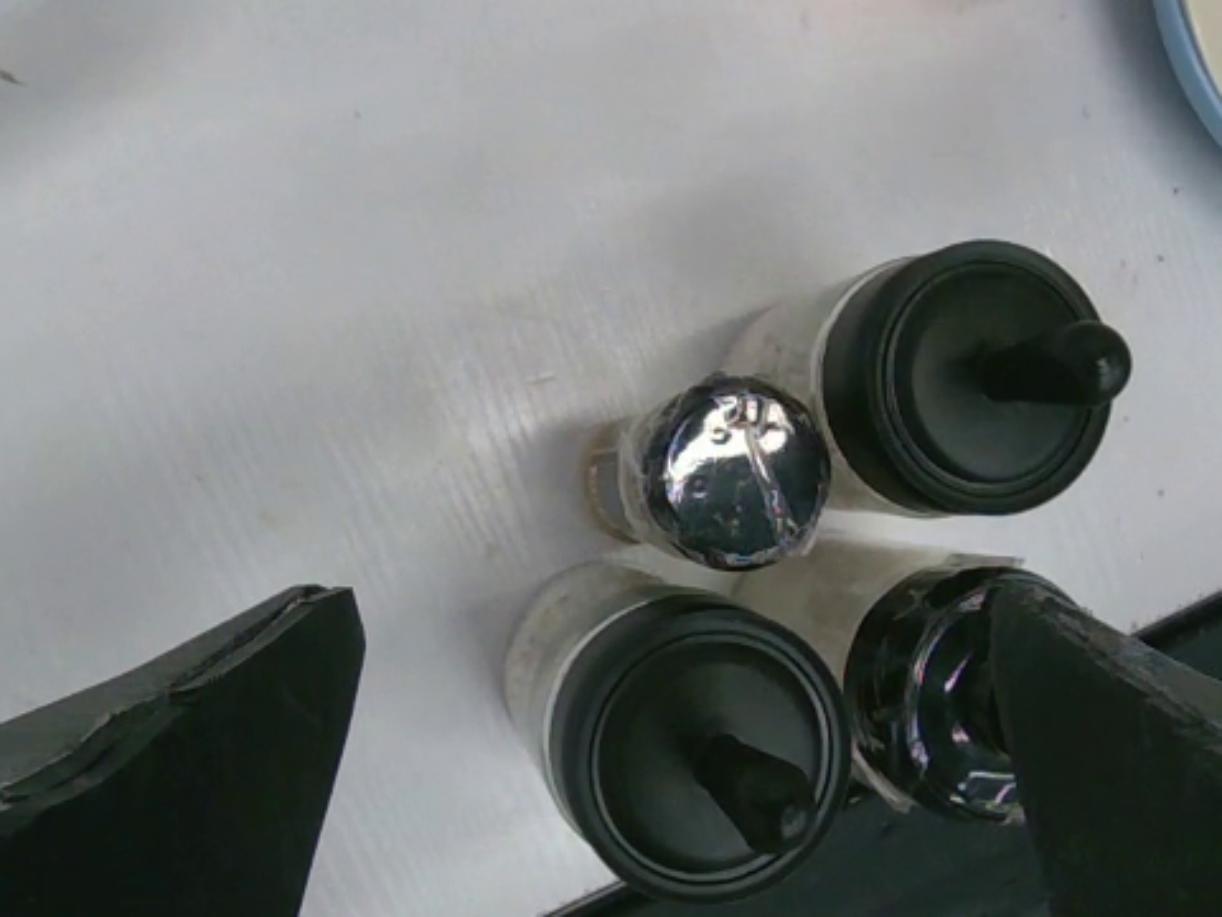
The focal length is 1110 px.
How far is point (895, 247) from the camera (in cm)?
35.5
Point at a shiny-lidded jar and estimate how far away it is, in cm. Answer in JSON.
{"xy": [885, 603], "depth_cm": 25.1}
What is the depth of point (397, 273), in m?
0.315
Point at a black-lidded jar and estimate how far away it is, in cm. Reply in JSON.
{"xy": [953, 361], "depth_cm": 23.6}
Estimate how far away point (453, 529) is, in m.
0.320
